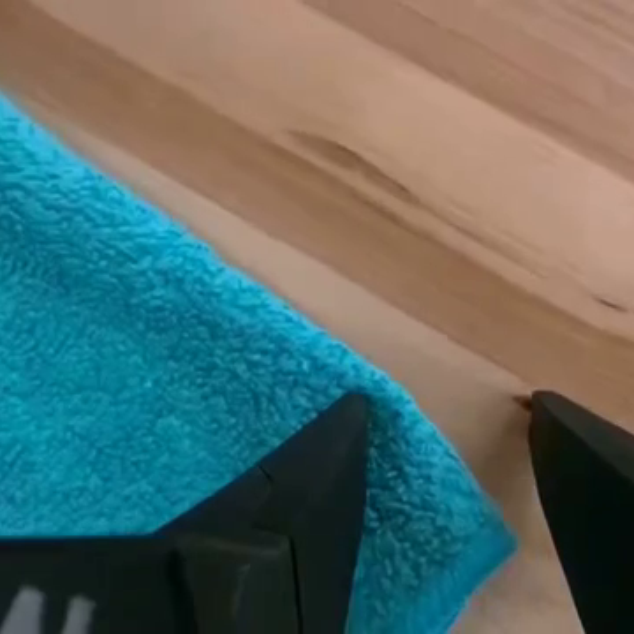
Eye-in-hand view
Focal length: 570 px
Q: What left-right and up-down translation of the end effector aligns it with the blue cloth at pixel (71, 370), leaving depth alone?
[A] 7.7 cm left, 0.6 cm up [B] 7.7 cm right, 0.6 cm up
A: A
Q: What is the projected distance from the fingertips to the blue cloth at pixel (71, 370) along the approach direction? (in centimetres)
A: 0.6 cm
